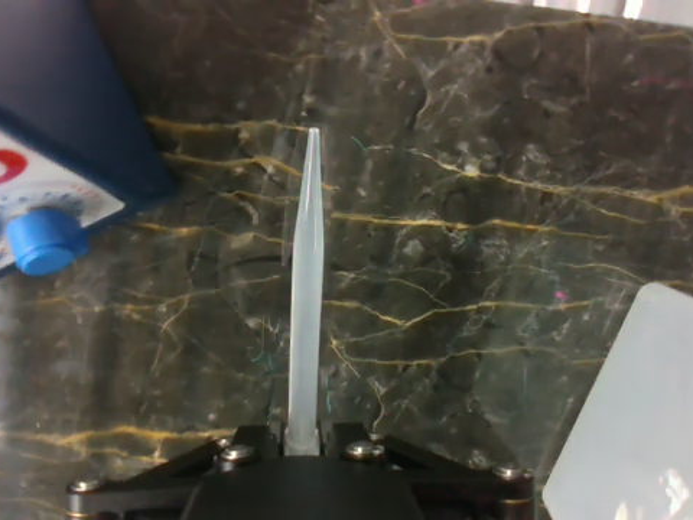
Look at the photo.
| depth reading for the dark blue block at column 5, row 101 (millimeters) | 170 |
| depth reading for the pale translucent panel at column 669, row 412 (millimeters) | 255 |
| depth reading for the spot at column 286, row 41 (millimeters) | 279 |
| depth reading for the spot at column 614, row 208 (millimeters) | 300 |
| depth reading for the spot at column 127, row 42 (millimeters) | 275 |
